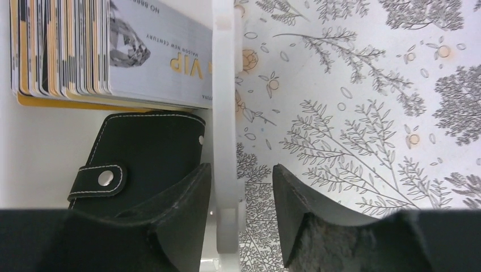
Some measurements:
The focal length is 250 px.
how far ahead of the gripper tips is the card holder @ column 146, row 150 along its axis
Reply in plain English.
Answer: About 0.6 inches along the axis.
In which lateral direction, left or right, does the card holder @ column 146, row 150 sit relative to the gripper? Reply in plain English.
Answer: My answer: left.
